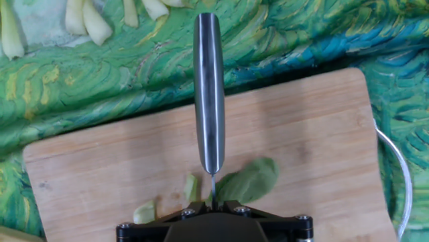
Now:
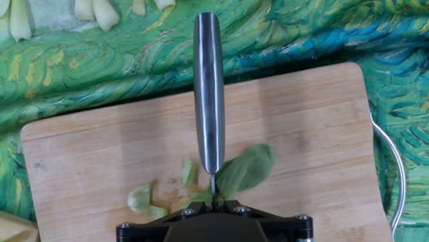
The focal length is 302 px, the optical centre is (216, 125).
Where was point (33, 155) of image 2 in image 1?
[37, 176]
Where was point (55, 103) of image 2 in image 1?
[53, 124]
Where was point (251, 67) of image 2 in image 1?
[248, 79]
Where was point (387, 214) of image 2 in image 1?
[393, 219]
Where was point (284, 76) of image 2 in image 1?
[284, 86]
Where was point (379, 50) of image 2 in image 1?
[382, 53]
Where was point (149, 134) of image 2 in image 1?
[149, 150]
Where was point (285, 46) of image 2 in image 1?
[284, 56]
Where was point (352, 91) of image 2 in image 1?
[354, 98]
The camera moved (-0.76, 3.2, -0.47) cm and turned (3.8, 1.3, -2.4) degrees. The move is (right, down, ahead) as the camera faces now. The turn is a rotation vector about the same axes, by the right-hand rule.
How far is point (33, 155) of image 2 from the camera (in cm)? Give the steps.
In image 1: (37, 176)
Lens distortion: small
Corrected for the turn = (37, 176) rotated by (-3.8, -1.3, 2.4) degrees = (23, 190)
Disparity in y = 190 − 155 = 35 px
Pixels from centre = 190 − 125 = 65 px
Depth = (focal length × move down − pixels from centre × move ahead) ÷ disparity = (302 × 3.2 − 65 × (-0.47)) ÷ 35 = (966.4 − (-30.55)) ÷ 35 = 996.95 ÷ 35 = 28.5 cm
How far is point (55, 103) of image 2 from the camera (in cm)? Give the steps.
In image 1: (53, 124)
Lens distortion: small
Corrected for the turn = (53, 124) rotated by (-3.8, -1.3, 2.4) degrees = (44, 137)
Disparity in y = 137 − 103 = 34 px
Pixels from centre = 137 − 125 = 12 px
Depth = (focal length × move down − pixels from centre × move ahead) ÷ disparity = (302 × 3.2 − 12 × (-0.47)) ÷ 34 = (966.4 − (-5.64)) ÷ 34 = 972.04 ÷ 34 = 28.6 cm
